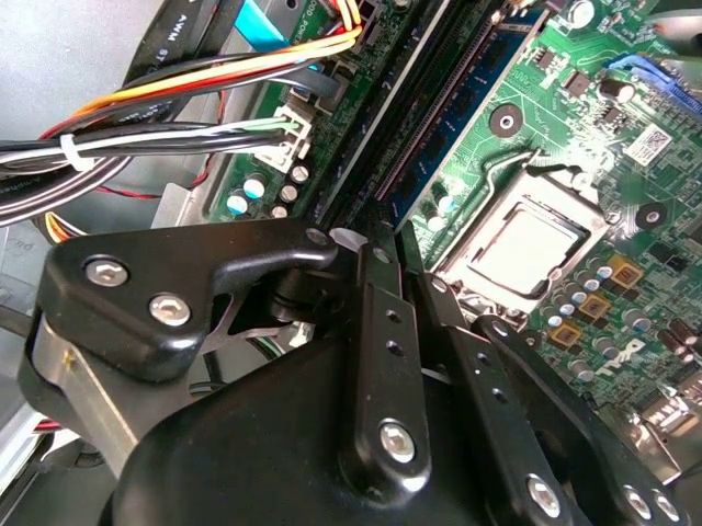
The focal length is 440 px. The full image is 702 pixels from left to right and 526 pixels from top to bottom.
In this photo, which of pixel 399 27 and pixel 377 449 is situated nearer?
pixel 377 449

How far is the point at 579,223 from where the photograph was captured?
0.172 metres

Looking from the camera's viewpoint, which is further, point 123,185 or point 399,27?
point 123,185

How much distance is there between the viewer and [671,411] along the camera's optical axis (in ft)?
0.723

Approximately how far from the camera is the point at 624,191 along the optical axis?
16.8 centimetres

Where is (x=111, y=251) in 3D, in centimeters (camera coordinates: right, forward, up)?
(-4.3, 7.8, 0.1)

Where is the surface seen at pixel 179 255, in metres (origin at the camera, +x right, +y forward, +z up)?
(-0.033, 0.085, 0.001)

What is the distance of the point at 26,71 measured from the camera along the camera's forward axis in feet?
0.543

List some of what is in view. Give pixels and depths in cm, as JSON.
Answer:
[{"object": "thin blue-green ram stick", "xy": [465, 116], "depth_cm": 13.8}, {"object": "metal-lidded socket", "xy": [527, 248], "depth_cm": 17.6}]

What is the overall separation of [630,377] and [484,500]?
190 millimetres

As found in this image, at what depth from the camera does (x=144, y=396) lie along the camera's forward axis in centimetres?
6.8

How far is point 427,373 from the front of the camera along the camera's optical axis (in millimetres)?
97

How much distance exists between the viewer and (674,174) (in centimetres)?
16.5

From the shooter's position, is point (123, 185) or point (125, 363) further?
point (123, 185)

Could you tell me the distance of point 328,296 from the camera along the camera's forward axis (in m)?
0.112

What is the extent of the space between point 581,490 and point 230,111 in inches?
6.21

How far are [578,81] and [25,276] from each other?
0.204 meters

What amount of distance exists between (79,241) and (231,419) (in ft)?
0.137
